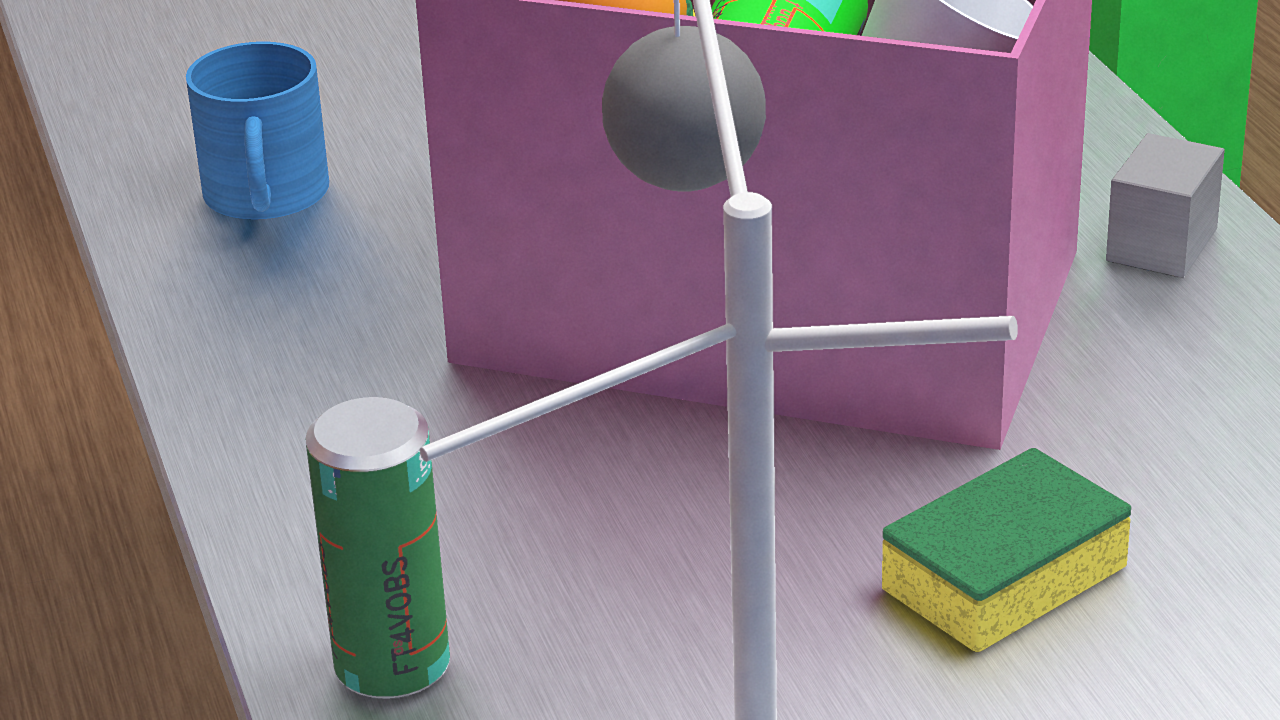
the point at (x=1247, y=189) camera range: 2.85 m
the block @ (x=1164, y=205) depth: 1.49 m
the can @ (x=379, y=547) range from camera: 1.18 m
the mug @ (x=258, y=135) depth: 1.54 m
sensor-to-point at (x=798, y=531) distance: 1.32 m
